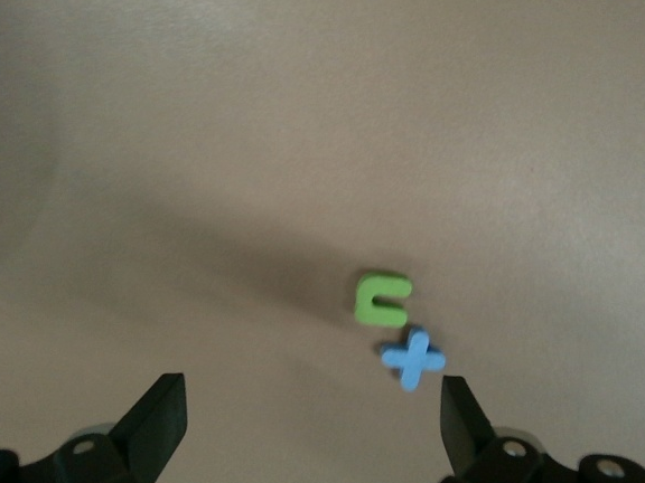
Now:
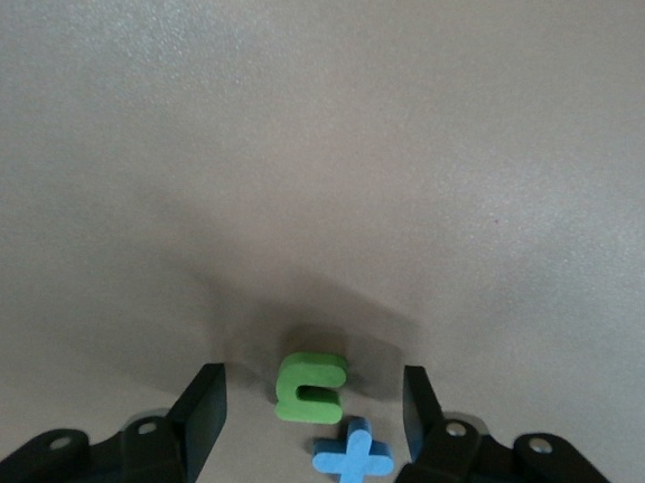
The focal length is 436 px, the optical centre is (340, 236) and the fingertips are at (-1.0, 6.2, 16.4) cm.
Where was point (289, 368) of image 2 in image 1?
[367, 282]
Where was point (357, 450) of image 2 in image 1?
[417, 348]
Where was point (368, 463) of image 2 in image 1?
[425, 359]
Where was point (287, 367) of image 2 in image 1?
[365, 281]
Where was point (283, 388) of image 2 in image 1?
[362, 298]
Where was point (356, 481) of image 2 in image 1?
[415, 374]
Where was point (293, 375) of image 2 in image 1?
[371, 286]
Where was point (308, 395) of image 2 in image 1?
[380, 303]
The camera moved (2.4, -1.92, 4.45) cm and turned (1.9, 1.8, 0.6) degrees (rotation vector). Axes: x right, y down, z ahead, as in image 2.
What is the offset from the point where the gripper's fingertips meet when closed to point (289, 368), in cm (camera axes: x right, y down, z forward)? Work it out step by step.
Same point in image 1: (367, 282)
Lens distortion: small
Corrected for the turn = (367, 282) rotated by (-1.9, -1.8, -0.6) degrees = (354, 296)
Shift in y = 296 − 368 = -72 px
Pixels from centre = 296 − 236 = 60 px
Depth = (focal length × move down − pixels from centre × move ahead) ÷ shift = (436 × (-1.92) − 60 × 4.45) ÷ (-72) = (-837.12 − 267) ÷ (-72) = -1104.12 ÷ (-72) = 15.3 cm
Right of the camera = (x − centre x) × depth ÷ focal length = (289 − 340) × 15.3 ÷ 436 = -1.8 cm
Down from the camera = (y − centre y) × depth ÷ focal length = (368 − 236) × 15.3 ÷ 436 = 4.6 cm
Offset = (right, down, depth) − fingertips = (-1.8, 4.6, 15.3) − (-1.0, 6.2, 16.4) = (-0.8, -1.6, -1.1) cm
Between the fingers? maybe
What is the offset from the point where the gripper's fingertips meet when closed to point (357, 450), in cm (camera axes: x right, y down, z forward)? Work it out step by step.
Same point in image 1: (417, 348)
Lens distortion: small
Corrected for the turn = (417, 348) rotated by (-1.9, -1.8, -0.6) degrees = (405, 362)
Shift in y = 362 − 450 = -88 px
Pixels from centre = 362 − 236 = 126 px
Depth = (focal length × move down − pixels from centre × move ahead) ÷ shift = (436 × (-1.92) − 126 × 4.45) ÷ (-88) = (-837.12 − 560.7) ÷ (-88) = -1397.82 ÷ (-88) = 15.9 cm
Right of the camera = (x − centre x) × depth ÷ focal length = (357 − 340) × 15.9 ÷ 436 = 0.6 cm
Down from the camera = (y − centre y) × depth ÷ focal length = (450 − 236) × 15.9 ÷ 436 = 7.8 cm
Offset = (right, down, depth) − fingertips = (0.6, 7.8, 15.9) − (-1.0, 6.2, 16.4) = (1.6, 1.6, -0.5) cm
Between the fingers? maybe
